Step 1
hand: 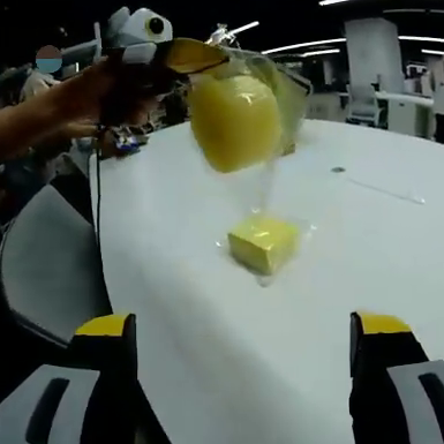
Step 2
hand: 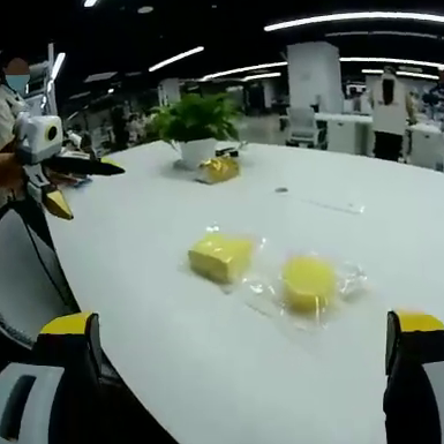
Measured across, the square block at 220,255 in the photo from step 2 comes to 10 centimetres.
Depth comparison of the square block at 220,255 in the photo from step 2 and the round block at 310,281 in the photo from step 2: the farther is the square block.
